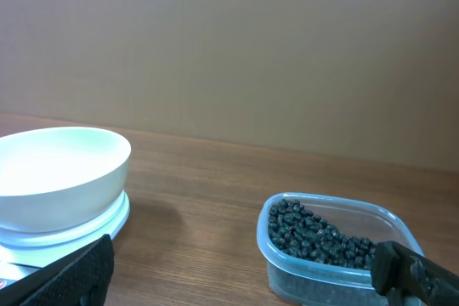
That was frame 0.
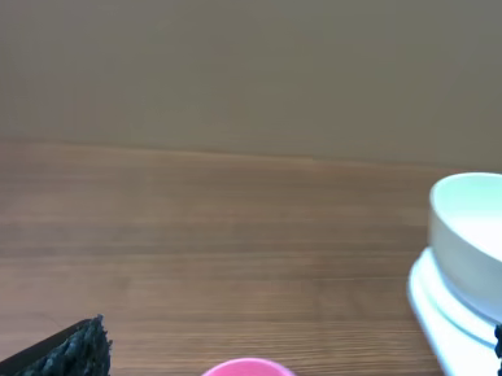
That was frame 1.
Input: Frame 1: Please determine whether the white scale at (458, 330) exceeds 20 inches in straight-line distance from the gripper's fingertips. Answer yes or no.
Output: No
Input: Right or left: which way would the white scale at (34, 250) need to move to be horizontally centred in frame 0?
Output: Right
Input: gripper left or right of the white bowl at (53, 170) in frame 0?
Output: Right
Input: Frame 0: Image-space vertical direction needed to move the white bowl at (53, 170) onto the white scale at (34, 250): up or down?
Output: Down
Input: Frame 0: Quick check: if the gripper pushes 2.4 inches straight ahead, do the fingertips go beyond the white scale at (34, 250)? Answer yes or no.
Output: No
